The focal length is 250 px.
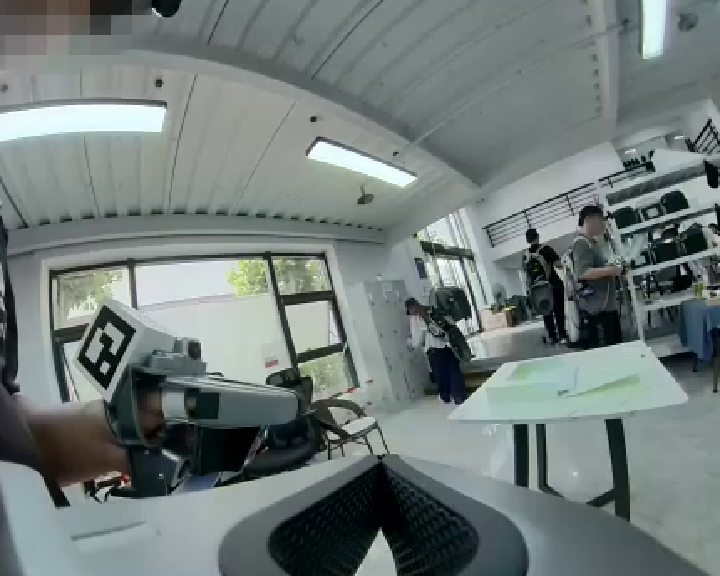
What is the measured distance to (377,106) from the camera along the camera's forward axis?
1970mm

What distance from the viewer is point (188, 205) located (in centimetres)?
242.6

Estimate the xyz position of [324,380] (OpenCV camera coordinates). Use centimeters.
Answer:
(-54.6, 133.7, 349.0)

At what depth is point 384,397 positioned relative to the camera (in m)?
3.26

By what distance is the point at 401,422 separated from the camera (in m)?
2.64

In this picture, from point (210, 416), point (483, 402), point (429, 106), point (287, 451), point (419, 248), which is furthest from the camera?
point (419, 248)

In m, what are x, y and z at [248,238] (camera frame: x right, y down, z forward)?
(-1.376, -0.634, 3.068)

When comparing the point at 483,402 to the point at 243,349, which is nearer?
the point at 483,402

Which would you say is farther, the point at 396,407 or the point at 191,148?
the point at 396,407

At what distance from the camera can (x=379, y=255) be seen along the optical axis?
4.56 meters

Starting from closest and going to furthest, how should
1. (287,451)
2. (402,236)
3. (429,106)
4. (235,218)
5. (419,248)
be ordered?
(287,451) → (429,106) → (235,218) → (402,236) → (419,248)

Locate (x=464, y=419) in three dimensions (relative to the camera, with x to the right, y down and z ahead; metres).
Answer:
(0.328, 0.409, 0.676)

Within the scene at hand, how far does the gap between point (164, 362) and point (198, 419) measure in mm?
59

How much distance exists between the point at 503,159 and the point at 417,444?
3625 mm

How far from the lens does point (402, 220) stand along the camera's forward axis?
4342 mm

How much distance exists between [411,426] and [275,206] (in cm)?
303.3

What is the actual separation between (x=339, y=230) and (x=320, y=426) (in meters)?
2.94

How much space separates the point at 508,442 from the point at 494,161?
333.2 centimetres

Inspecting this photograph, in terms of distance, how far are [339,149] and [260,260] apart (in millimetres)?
2081

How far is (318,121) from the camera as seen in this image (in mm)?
1976

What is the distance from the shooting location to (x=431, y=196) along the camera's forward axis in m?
3.76

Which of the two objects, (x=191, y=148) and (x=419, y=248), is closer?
(x=191, y=148)

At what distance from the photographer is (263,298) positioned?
10.883ft
